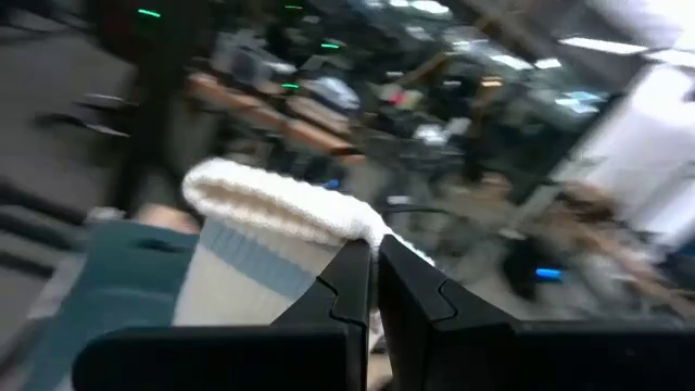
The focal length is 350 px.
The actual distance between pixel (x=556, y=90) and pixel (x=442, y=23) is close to 1.5 metres.
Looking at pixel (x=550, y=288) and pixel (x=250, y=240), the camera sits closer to pixel (x=250, y=240).
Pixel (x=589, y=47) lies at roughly 3.7 metres from the camera.
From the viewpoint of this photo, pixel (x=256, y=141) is 1.6 metres away.
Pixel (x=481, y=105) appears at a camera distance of 3.9 metres.
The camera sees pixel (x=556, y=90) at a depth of 3.9 metres.
